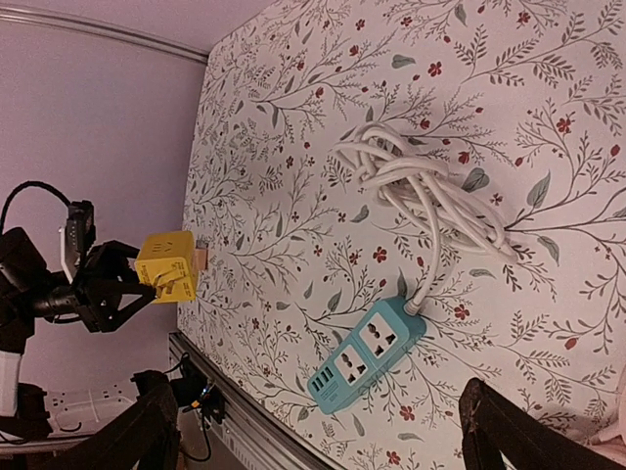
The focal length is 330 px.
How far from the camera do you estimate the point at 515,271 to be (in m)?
0.237

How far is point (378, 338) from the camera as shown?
0.299 meters

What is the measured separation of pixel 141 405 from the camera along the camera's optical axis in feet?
0.249

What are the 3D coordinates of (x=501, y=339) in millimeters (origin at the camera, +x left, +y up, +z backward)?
(-156, -89, -241)

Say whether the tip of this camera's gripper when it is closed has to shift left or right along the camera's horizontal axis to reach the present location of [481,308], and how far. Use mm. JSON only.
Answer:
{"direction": "right", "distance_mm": 142}

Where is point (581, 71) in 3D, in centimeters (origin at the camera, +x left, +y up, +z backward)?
(-21.8, 13.2, -19.0)

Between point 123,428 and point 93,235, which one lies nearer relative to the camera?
point 123,428

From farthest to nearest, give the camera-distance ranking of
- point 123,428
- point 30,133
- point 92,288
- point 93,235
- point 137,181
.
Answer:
1. point 137,181
2. point 30,133
3. point 93,235
4. point 92,288
5. point 123,428

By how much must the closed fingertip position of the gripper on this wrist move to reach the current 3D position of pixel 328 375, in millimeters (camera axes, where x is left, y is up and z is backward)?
(-14, -102, -249)

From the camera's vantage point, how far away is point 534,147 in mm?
227

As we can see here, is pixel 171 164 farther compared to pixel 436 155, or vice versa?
pixel 171 164

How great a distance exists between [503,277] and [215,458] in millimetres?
705

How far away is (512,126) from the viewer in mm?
241

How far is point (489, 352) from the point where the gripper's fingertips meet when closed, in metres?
0.219

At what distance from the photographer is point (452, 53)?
28.1cm

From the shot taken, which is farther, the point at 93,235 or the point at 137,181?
the point at 137,181

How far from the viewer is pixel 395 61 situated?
33.2 cm

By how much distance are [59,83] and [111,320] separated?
0.588m

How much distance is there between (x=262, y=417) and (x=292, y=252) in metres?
0.285

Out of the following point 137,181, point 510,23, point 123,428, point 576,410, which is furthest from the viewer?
point 137,181

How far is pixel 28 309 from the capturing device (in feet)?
1.037

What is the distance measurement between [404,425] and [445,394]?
63 mm

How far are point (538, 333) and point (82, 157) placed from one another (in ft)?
2.744

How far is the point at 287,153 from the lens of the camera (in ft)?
1.524

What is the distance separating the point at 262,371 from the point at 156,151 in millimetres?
565

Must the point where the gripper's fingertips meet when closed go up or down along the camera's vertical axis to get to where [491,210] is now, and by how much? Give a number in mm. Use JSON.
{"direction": "up", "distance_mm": 72}

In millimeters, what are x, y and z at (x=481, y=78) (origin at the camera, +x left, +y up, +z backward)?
(-154, 142, -260)
